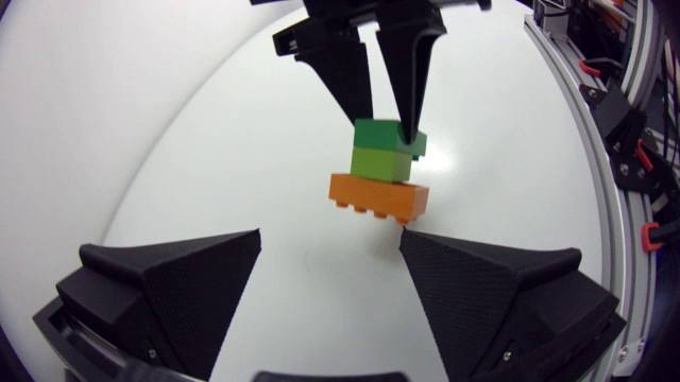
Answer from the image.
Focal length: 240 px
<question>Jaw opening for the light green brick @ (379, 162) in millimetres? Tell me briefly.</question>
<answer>About 19 mm.</answer>
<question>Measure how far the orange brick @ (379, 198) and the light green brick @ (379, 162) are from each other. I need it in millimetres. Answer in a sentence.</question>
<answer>It comes to 22 mm.</answer>
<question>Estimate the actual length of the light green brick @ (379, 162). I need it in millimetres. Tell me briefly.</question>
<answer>40 mm, roughly.</answer>
